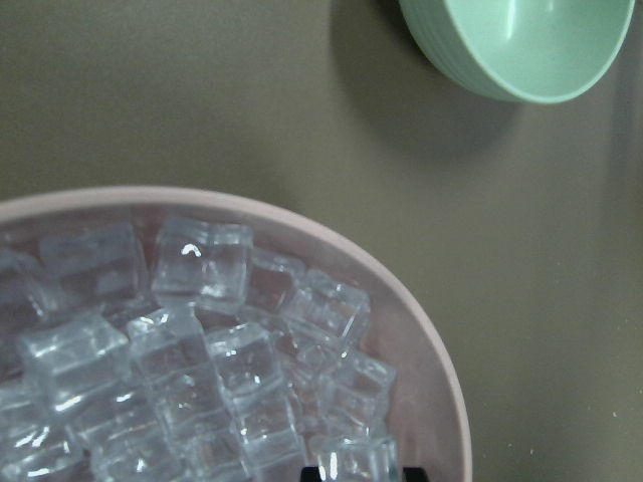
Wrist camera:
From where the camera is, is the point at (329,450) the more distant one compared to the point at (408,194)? no
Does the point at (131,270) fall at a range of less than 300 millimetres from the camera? yes
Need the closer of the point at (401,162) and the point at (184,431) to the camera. the point at (184,431)
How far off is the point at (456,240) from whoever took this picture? 269 millimetres
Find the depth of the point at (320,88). 219 millimetres
